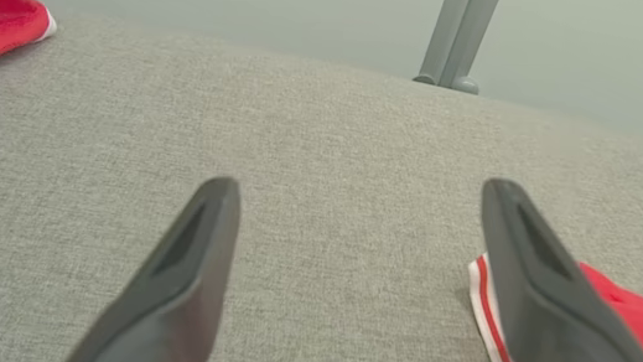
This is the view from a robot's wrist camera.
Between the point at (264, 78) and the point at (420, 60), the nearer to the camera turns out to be the point at (264, 78).
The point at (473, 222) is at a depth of 31.0 centimeters.
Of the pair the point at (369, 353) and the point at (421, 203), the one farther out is the point at (421, 203).
